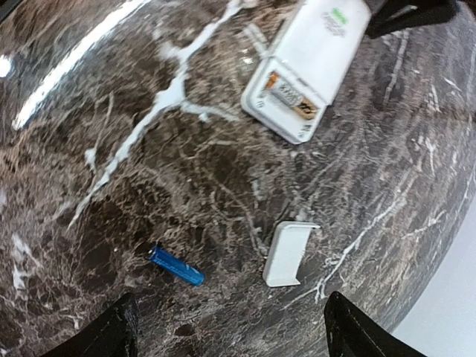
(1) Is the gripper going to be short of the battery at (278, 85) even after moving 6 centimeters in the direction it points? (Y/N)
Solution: Y.
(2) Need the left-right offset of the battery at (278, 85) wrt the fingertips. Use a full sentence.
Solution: In the left-right direction, the battery at (278, 85) is displaced from the claw by 2.8 centimeters right.
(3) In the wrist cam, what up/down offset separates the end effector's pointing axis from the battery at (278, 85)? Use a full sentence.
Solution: In the tool frame, the battery at (278, 85)'s up/down displacement from the approach line is 7.5 centimeters up.
